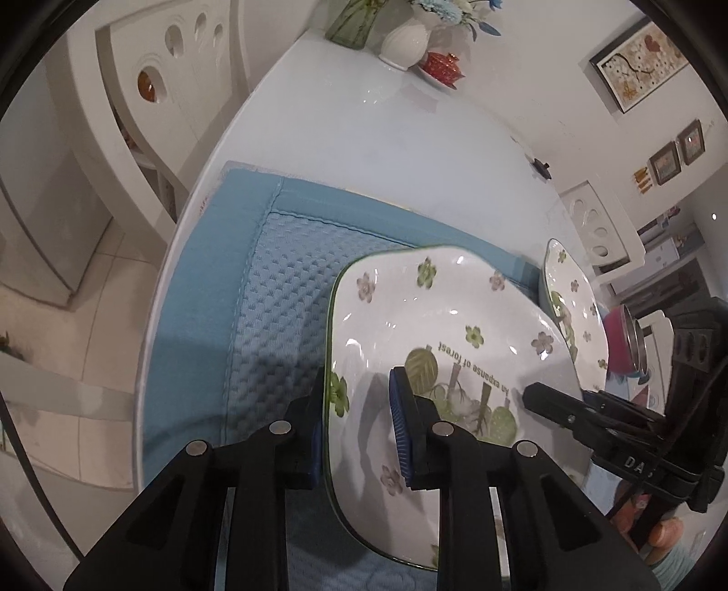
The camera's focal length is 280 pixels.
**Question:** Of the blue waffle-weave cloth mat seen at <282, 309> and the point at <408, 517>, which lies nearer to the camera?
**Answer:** The point at <408, 517>

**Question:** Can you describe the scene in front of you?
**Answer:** I'm looking at a white table with a blue textured mat, and a white plate decorated with flowers and trees is close to my gripper. Another flowered dish sits to the right, and vases with flowers stand at the far end. White chairs surround the table, and framed pictures hang on the wall.

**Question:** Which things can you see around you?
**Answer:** I can see two flower-patterned dishes, a blue mat, a white table, white chairs, vases with flowers, a small red ornate dish and framed pictures.

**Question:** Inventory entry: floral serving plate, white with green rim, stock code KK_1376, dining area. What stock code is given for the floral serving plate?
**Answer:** The stock code for the floral serving plate is KK_1376.

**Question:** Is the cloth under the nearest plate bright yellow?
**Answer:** No, the cloth under the nearest plate is blue.

